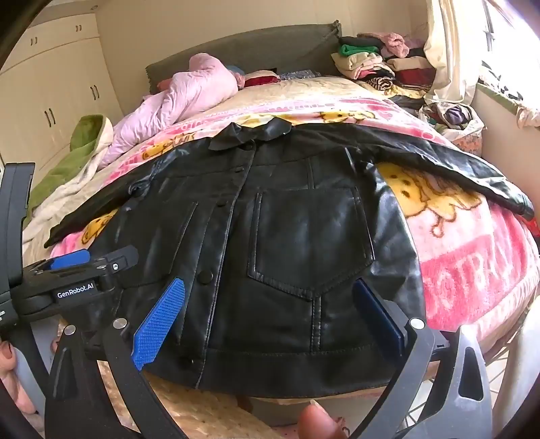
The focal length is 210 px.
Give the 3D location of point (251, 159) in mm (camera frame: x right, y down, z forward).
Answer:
(-32, -121, 388)

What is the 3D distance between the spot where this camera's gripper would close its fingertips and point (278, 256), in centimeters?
8.4

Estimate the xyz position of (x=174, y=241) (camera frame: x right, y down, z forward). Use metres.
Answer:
(-0.121, 0.025, 0.247)

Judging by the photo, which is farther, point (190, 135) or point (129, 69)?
point (129, 69)

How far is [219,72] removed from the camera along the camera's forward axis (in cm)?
100.2

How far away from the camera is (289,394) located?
0.12 m

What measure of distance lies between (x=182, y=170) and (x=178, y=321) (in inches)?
13.04

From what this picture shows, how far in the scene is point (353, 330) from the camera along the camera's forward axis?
14.7cm

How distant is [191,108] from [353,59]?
1308mm

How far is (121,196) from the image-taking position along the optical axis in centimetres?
36.3

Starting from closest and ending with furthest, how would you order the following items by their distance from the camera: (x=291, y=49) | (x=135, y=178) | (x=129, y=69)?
(x=135, y=178)
(x=291, y=49)
(x=129, y=69)

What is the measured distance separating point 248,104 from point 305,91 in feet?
1.17

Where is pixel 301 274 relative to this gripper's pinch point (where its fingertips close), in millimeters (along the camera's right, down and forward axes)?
(31, 14, 65)

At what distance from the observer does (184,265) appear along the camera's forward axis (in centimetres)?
22.3

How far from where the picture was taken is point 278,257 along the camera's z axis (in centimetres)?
21.2

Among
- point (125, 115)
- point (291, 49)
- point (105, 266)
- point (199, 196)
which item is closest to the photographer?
point (105, 266)

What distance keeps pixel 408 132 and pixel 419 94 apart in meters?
1.40

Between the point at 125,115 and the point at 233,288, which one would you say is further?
the point at 125,115

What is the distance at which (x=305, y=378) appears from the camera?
0.13 meters

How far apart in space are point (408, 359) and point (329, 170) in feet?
0.97

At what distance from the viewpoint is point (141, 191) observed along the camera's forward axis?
14.80 inches

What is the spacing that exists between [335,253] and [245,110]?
0.74 metres

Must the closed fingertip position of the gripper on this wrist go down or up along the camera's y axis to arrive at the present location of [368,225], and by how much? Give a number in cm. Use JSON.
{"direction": "up", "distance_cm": 3.3}

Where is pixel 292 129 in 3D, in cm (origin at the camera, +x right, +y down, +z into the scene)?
(5.5, -21.1, 44.2)

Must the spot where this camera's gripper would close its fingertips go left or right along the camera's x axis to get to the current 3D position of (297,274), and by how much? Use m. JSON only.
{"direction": "right", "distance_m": 0.027}

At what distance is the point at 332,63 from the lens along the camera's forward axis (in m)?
1.51
